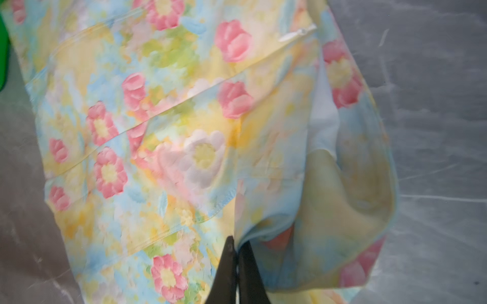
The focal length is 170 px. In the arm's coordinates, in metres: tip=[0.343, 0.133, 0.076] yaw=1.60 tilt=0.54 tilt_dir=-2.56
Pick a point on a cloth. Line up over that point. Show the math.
Cloth: pixel (203, 136)
Where the gripper would land: (255, 207)
Gap right in the image ~ -0.048 m
Gap up in the image ~ 0.059 m
Image right, in the arm's axes = (cos(yaw), sin(yaw)) = (cos(1.60), sin(1.60)) = (-0.029, 1.000)
Image up, in the arm's axes = (-sin(yaw), cos(yaw)) = (-1.000, -0.029)
Move = gap right * image right + gap up * image up = -0.048 * (-0.029, 1.000) + 0.059 * (-1.000, -0.029) = (-0.058, -0.050) m
Goal = tip + move = (0.343, 0.133) + (-0.058, -0.050) = (0.285, 0.083) m
Distance to move = sqrt((-0.058)**2 + (-0.050)**2) = 0.077 m
Lined up before the move (within 0.02 m)? 0.077 >= 0.02, so no
